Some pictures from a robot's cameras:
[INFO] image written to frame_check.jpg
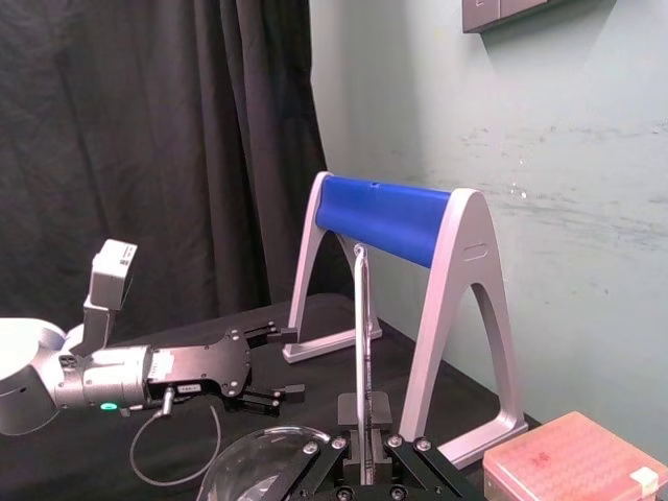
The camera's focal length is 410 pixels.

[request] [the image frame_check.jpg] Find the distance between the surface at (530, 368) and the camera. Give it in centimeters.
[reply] ~79.5 cm
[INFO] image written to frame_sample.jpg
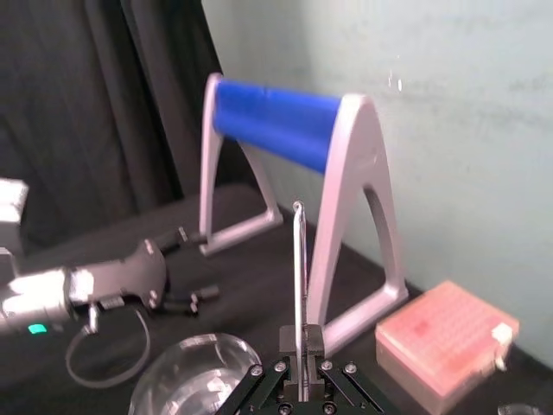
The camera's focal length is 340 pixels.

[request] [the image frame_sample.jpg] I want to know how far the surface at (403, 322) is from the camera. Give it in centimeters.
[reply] ~34.9 cm
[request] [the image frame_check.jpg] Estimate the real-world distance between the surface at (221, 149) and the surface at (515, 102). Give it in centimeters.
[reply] ~68.7 cm
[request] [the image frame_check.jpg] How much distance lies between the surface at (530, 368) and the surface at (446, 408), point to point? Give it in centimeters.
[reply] ~38.8 cm
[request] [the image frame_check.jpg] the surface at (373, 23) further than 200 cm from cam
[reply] no
